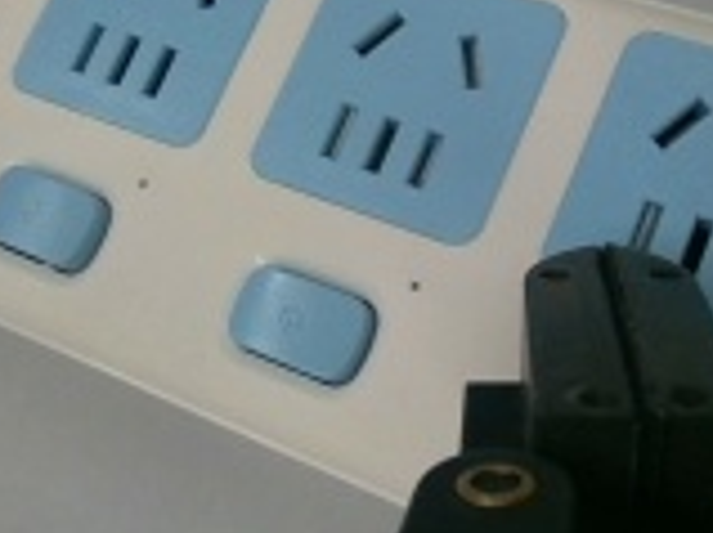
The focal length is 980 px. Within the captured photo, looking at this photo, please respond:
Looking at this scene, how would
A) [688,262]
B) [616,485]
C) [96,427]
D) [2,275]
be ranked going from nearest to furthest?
[616,485]
[688,262]
[2,275]
[96,427]

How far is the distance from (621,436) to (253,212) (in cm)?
7.1

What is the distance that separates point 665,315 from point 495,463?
22 millimetres

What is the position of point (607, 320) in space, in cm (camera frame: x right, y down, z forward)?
(2.2, 0.5, 8.3)

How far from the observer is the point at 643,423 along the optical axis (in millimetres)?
71

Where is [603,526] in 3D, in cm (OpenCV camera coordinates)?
(1.9, 2.0, 7.3)

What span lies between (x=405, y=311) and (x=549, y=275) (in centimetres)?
2.1

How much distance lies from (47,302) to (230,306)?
1.07 inches

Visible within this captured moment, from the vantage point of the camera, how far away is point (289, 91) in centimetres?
13.3

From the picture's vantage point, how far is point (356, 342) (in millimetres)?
121

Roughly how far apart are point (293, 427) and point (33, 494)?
0.212 ft

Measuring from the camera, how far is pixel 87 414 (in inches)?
6.55

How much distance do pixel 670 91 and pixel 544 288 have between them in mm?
41

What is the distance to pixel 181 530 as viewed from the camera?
0.510 feet

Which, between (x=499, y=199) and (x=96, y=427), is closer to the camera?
(x=499, y=199)

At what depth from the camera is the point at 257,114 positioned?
0.134 m

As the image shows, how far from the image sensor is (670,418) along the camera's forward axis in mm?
70

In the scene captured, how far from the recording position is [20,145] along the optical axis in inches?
5.77

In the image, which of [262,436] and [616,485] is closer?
[616,485]

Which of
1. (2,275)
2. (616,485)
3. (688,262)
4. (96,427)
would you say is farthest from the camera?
(96,427)

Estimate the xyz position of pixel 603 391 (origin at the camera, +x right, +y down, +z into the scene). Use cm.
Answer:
(1.9, 1.0, 7.4)

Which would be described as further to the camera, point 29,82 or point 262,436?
point 29,82

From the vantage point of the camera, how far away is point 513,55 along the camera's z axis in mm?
123
